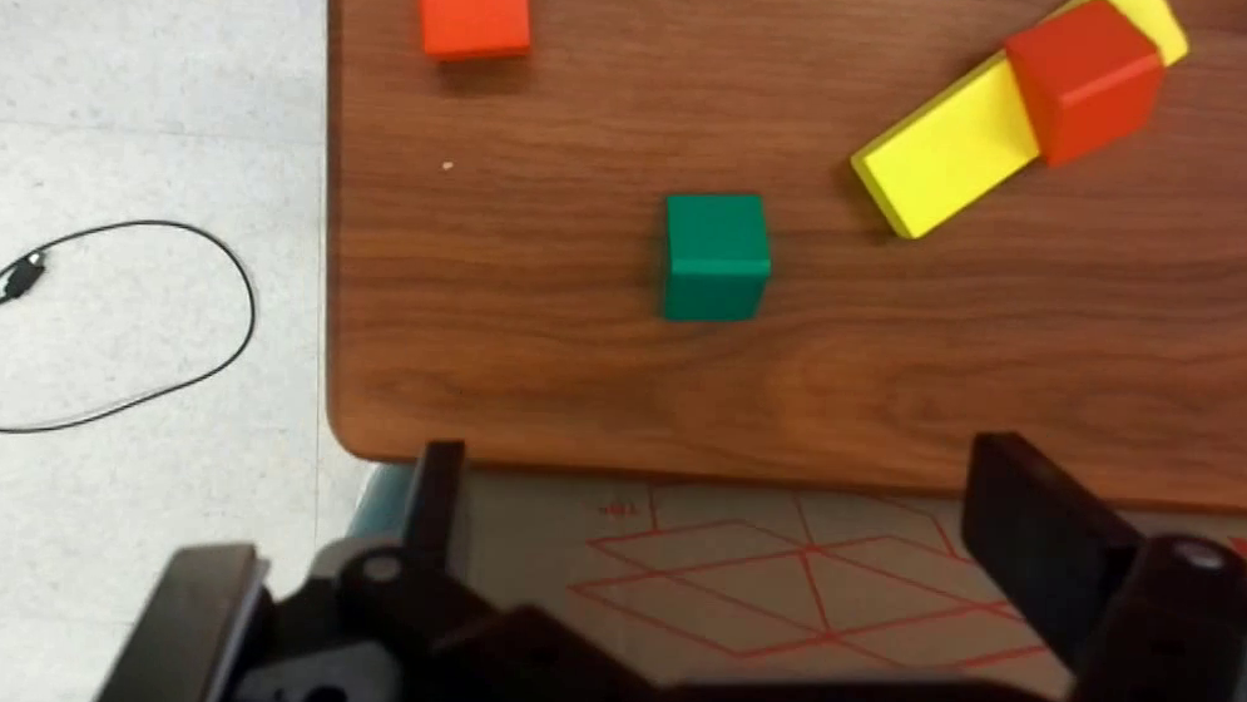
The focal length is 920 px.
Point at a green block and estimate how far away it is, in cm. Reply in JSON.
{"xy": [718, 250], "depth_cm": 26.6}
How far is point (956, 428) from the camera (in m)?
0.307
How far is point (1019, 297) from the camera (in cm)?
29.5
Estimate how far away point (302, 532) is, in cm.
110.5
